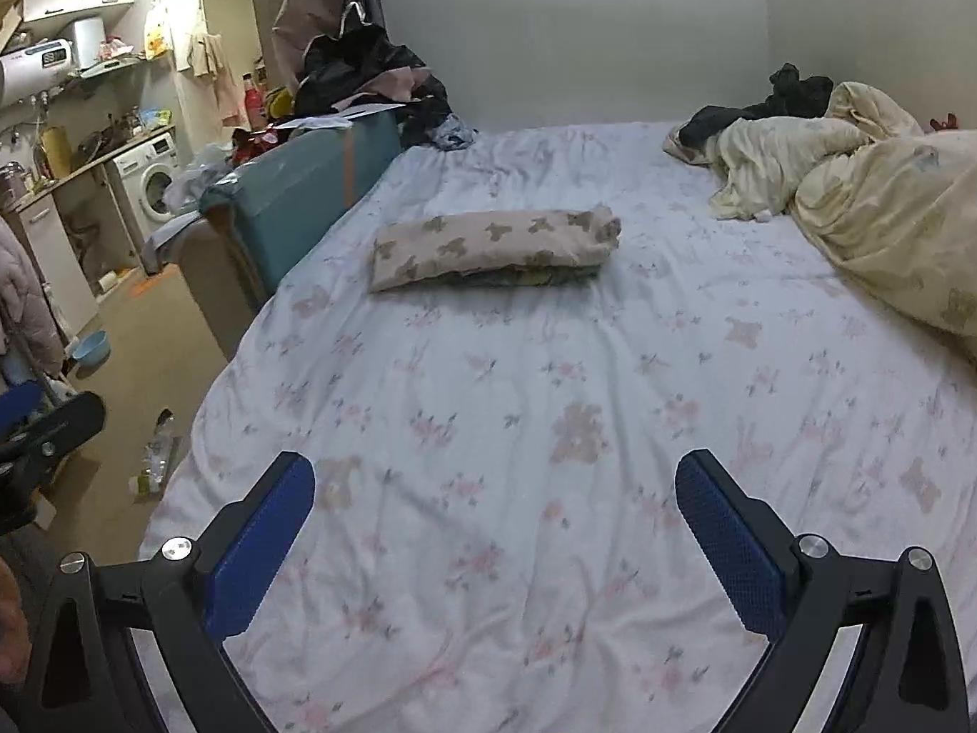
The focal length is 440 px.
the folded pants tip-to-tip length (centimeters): 37
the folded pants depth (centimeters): 59
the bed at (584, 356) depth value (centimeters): 49
